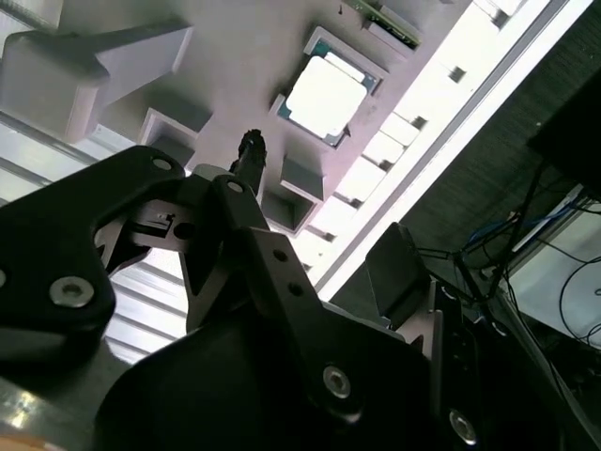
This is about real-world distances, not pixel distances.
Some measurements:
the point at [236, 139] ↔ the point at [440, 116] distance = 0.150 m
the point at [165, 275] ↔ the point at [84, 163] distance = 0.123 m
the point at [590, 278] ↔ the point at [441, 356] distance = 1.503 m
